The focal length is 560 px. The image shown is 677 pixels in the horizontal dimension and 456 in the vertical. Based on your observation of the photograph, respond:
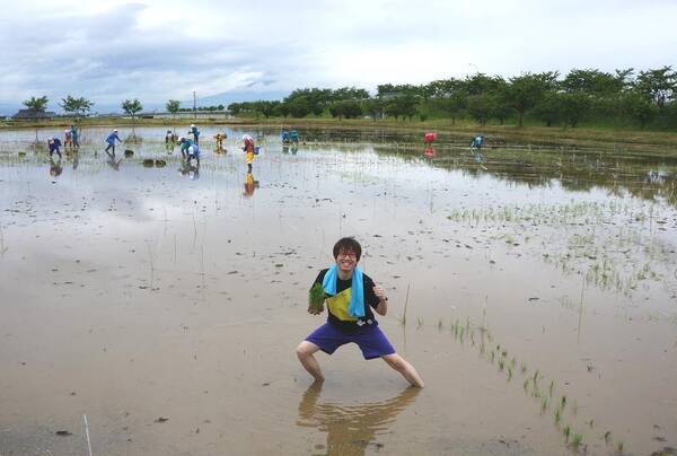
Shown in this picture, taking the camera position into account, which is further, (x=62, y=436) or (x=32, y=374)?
(x=32, y=374)

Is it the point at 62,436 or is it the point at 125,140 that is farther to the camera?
the point at 125,140

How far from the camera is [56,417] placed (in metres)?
4.92

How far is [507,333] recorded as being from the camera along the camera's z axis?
698cm

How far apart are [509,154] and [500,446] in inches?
1205

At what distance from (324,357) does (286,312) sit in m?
1.37

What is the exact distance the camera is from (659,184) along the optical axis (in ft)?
67.6

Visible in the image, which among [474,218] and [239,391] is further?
[474,218]

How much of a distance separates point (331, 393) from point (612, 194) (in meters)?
15.7

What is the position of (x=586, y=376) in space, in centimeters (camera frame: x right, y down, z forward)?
(259, 155, 586)

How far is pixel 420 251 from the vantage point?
420 inches

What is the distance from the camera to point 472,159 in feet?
96.4

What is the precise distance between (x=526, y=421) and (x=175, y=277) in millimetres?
5863

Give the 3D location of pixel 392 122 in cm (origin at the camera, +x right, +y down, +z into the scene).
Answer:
(732, -1441, 7662)

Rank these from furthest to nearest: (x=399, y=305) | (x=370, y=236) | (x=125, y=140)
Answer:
(x=125, y=140) → (x=370, y=236) → (x=399, y=305)

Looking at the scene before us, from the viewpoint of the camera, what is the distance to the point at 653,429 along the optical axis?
4.89 m

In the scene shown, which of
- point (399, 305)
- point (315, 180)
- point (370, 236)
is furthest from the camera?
point (315, 180)

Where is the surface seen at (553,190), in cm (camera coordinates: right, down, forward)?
(732, -129, 1911)

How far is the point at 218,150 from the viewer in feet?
112

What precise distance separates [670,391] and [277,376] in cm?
395

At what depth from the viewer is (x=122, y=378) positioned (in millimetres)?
5660

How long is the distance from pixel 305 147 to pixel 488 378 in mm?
32380

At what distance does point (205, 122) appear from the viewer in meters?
79.1
